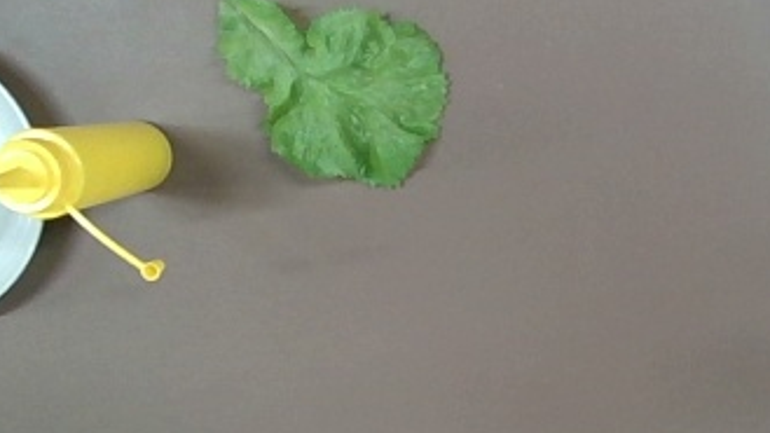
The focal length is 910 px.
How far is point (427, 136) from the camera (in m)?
0.604
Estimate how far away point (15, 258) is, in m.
0.598
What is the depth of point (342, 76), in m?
0.593
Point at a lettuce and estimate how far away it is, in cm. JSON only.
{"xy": [340, 90], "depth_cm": 59.4}
